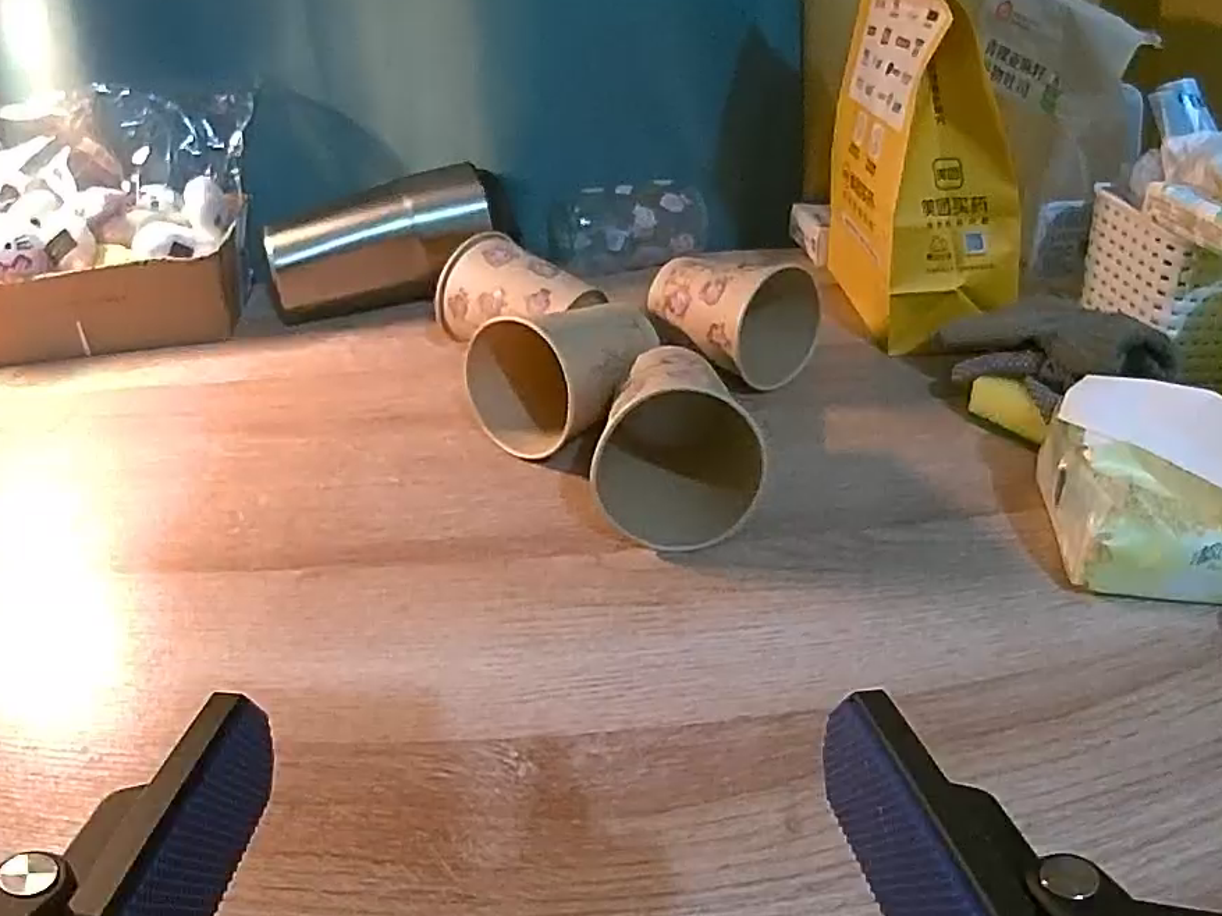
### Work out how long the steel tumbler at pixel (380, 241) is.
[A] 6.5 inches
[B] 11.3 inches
[A]

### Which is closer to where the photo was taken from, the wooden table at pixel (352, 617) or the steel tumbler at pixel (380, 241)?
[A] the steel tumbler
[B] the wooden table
[B]

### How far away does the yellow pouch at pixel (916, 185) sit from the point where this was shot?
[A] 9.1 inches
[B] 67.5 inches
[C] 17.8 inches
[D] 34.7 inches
[C]

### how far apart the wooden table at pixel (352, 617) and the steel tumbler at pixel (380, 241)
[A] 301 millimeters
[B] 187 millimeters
[A]

